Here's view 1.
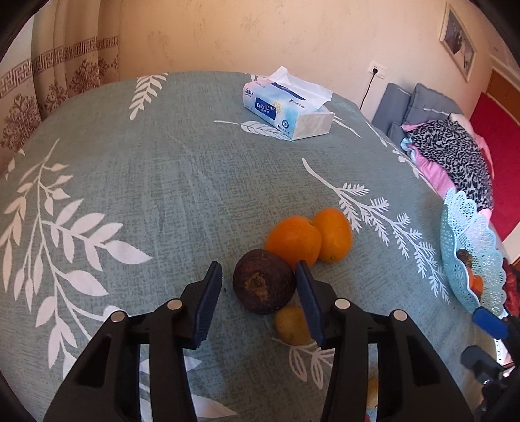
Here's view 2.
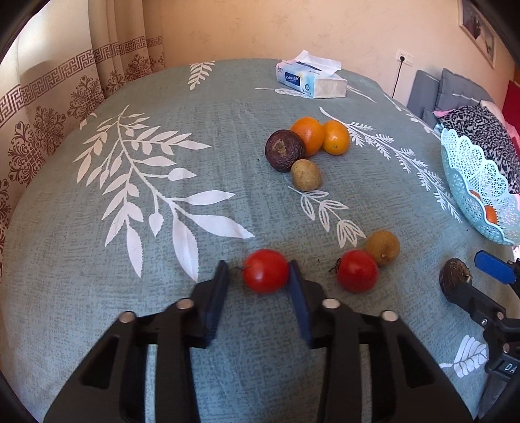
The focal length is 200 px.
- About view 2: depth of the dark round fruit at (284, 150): 173 mm.
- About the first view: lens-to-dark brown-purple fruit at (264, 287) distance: 109 mm.
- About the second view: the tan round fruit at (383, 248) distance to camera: 117 mm.
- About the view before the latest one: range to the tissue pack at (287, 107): 239 mm.
